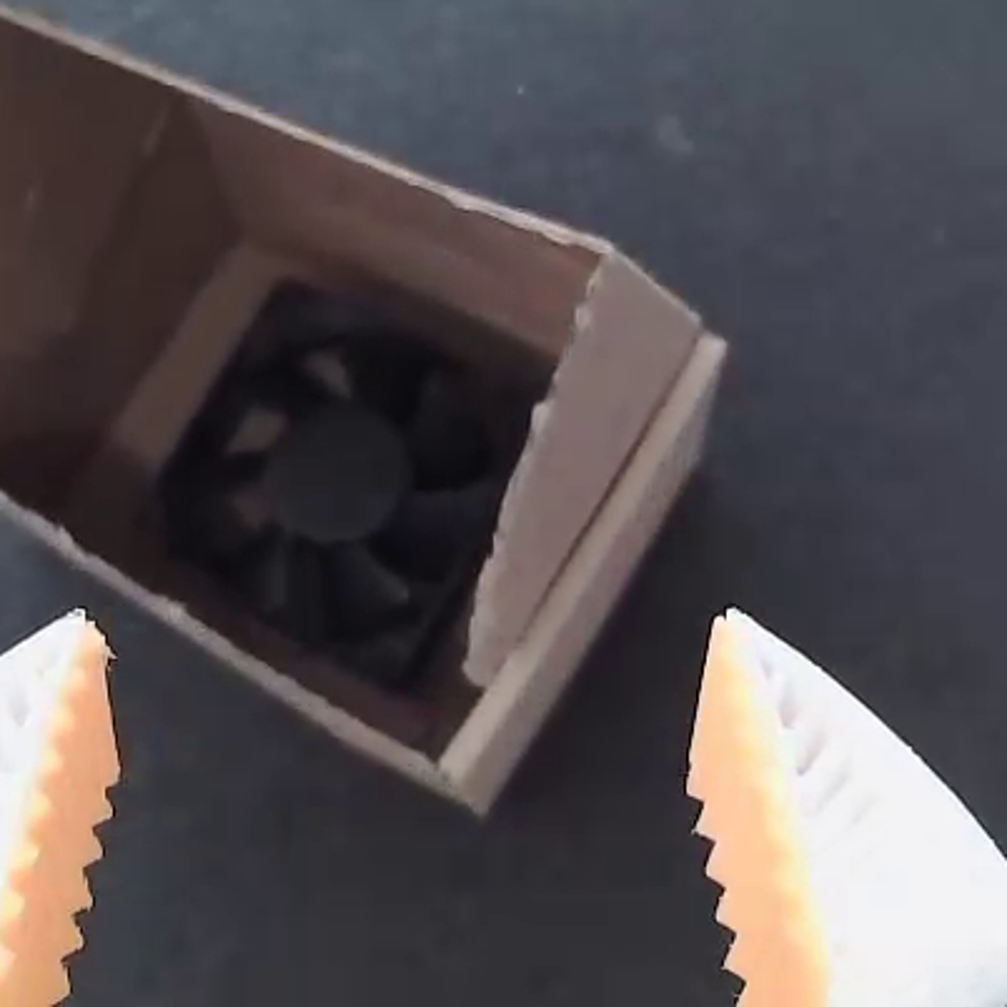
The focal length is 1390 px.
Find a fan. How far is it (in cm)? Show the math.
Position in the image: (336, 474)
Edge pixels: (268, 622), (419, 340)
Apparent size = sqrt((419 - 268)^2 + (622 - 340)^2) = 320 px
Real size: about 9.3 cm
Distance from the camera = focal length * real size / apparent size = 1390 * 9.3 / 320 = 40.4 cm
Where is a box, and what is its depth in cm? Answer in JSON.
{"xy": [93, 219], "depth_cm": 37.3}
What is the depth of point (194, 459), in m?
0.401
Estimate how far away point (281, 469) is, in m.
0.395
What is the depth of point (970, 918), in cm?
9.7
